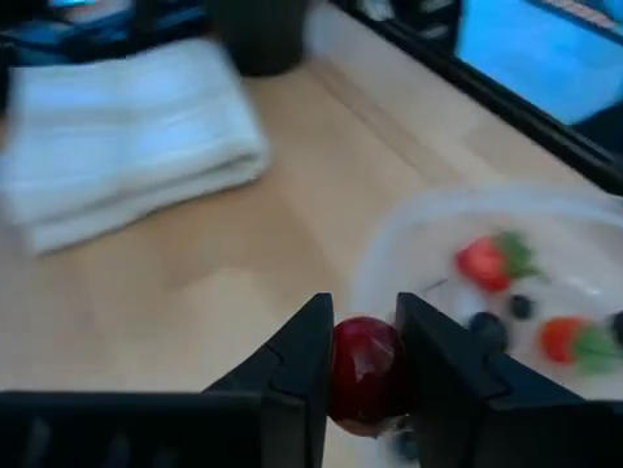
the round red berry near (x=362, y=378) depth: 80 mm
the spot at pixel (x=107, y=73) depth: 346 mm
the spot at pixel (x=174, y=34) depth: 425 mm
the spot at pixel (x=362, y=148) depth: 326 mm
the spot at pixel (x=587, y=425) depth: 35 mm
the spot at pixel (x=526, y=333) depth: 217 mm
